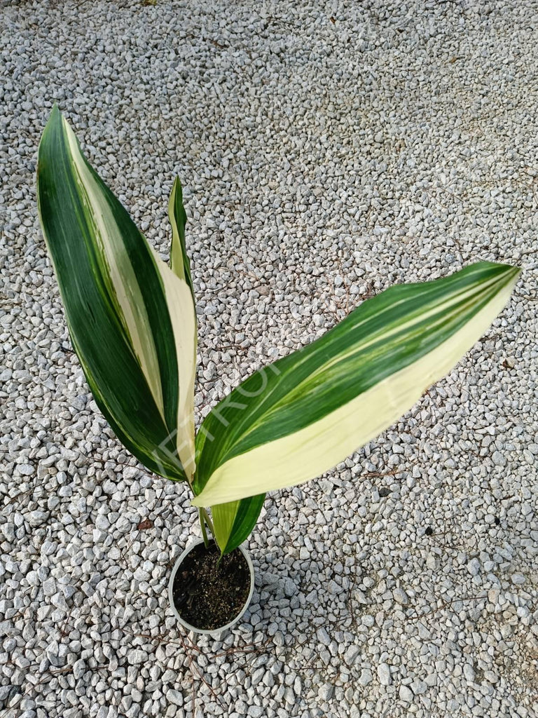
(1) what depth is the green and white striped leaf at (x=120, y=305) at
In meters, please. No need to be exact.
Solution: It's 0.98 m away.
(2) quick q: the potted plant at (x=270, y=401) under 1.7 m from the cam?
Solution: yes
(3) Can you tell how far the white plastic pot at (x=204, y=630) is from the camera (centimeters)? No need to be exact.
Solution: Close to 131 cm.
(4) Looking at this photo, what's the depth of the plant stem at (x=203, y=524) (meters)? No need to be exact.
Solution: The plant stem at (x=203, y=524) sits about 1.21 m away.
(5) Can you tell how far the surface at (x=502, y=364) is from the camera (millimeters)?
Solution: The depth is 1763 mm.
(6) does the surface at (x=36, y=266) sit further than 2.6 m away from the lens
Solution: no
